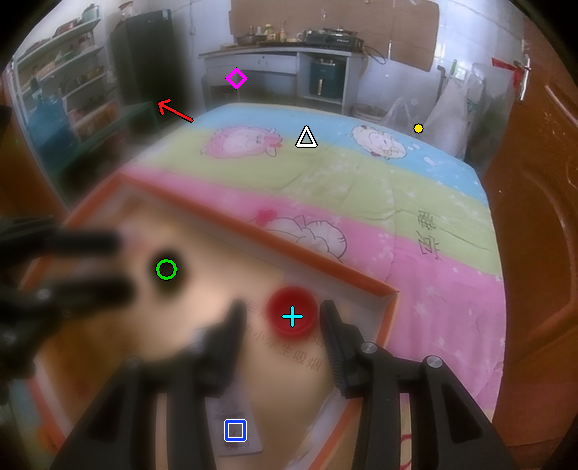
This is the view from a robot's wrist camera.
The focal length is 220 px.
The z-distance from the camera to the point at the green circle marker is 14.8 cm.
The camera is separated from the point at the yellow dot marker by 97.4 cm.
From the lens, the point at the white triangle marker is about 28.7 cm away.
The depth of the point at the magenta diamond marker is 131.4 cm.
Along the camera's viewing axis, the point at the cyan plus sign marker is 13.3 cm out.
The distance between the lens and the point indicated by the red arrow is 180.8 cm.
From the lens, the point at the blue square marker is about 8.4 cm away.
